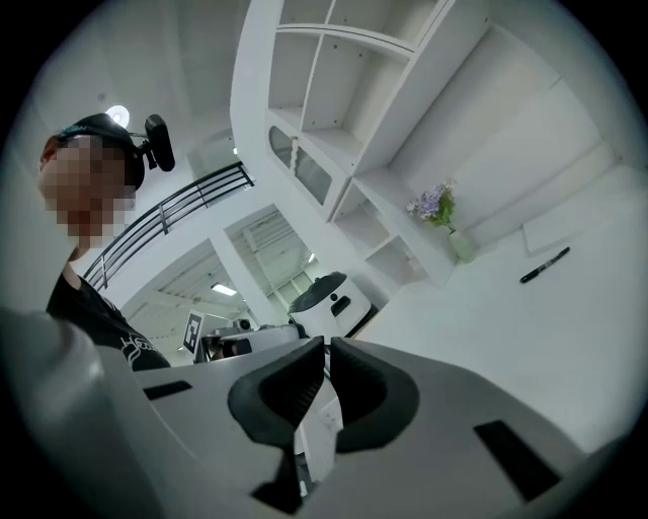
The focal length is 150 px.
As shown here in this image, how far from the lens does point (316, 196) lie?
75.1 centimetres

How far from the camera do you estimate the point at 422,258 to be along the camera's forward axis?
1.590ft

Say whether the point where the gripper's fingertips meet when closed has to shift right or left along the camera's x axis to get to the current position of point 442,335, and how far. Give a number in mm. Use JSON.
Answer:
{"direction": "right", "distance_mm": 300}

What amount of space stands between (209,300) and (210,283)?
2.749 feet

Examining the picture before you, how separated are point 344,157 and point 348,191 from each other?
5.68 inches

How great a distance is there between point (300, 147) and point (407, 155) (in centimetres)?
48.3

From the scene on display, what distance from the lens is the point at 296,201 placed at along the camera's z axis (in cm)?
161.4

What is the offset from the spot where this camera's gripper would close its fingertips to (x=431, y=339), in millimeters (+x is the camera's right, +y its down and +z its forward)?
(281, 150, 214)

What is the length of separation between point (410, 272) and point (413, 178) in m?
0.50

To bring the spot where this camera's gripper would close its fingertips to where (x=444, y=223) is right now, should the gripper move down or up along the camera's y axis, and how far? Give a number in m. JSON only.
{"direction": "up", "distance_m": 0.181}

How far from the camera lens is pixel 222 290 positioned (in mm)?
2982

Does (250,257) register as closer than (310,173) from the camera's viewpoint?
No

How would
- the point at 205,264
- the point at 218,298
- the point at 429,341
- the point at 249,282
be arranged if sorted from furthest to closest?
the point at 218,298 > the point at 205,264 > the point at 249,282 > the point at 429,341

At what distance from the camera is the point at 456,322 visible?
0.30m

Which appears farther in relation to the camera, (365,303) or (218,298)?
(218,298)

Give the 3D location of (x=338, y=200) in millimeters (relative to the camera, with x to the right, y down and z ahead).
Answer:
(59, -266, 647)

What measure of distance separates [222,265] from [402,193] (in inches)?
130.25

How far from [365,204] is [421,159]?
1.296 feet

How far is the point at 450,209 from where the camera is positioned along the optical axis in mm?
411

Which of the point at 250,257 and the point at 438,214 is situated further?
the point at 250,257

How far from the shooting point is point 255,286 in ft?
5.65

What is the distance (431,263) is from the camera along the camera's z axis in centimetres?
49.0

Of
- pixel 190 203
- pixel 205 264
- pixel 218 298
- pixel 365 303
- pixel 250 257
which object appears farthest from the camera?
pixel 218 298

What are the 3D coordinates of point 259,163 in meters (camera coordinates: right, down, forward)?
(-0.897, -1.323, 1.793)

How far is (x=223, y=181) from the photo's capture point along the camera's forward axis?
7.503 ft

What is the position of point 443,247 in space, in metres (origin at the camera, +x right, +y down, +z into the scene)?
(0.490, -0.052, 0.537)

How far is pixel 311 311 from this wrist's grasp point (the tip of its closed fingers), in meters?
0.99
